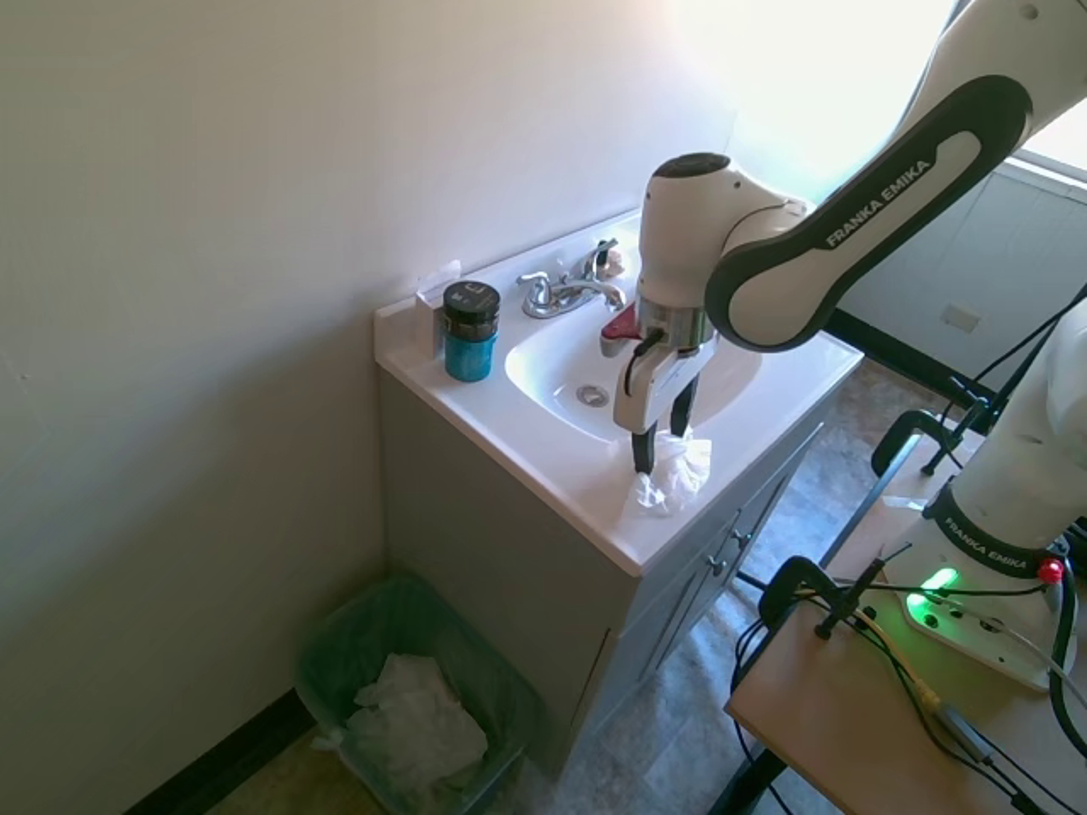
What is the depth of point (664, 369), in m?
0.676
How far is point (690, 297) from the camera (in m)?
0.644
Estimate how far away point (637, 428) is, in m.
0.678
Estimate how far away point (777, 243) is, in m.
0.519
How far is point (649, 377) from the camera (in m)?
0.652
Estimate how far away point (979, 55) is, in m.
0.451
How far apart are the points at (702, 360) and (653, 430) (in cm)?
10.8
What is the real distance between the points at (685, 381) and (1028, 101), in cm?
38.3
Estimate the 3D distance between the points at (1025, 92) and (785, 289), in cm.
19.1
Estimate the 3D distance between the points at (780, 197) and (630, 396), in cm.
22.7
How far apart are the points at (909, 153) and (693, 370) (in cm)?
33.1
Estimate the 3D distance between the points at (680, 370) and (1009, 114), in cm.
35.5
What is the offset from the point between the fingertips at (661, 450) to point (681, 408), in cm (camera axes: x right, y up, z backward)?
2.5, 5.2, 0.0
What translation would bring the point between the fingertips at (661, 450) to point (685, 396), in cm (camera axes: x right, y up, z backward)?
2.6, 6.6, 1.2
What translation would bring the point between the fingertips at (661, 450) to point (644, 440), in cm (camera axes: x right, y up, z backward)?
-3.2, 1.6, 7.3
